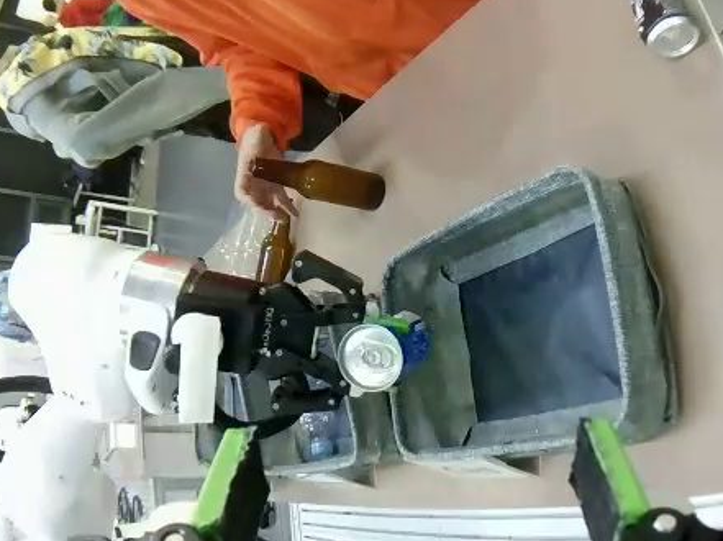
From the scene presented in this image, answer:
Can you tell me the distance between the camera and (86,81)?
1.211 meters

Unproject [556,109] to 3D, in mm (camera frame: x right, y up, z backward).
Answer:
(200, 168, -572)

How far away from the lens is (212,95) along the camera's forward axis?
4.470 feet

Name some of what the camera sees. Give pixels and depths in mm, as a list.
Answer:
- basket (540, 307): 563 mm
- brown bottle (318, 182): 777 mm

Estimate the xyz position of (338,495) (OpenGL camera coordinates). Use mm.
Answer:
(-38, -339, -849)

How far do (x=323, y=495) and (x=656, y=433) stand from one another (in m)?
0.595

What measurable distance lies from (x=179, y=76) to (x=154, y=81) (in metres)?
0.062

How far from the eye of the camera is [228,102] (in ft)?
4.641

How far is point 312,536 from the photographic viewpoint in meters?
1.168

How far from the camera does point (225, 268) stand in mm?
1318

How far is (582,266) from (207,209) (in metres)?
3.535

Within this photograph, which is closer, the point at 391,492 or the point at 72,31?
the point at 391,492

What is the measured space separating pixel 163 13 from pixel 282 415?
0.616m

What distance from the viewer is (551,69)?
0.583m

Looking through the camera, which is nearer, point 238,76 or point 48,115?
point 238,76

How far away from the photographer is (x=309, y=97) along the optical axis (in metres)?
1.586

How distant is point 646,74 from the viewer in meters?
0.482

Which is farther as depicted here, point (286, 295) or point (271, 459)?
point (271, 459)
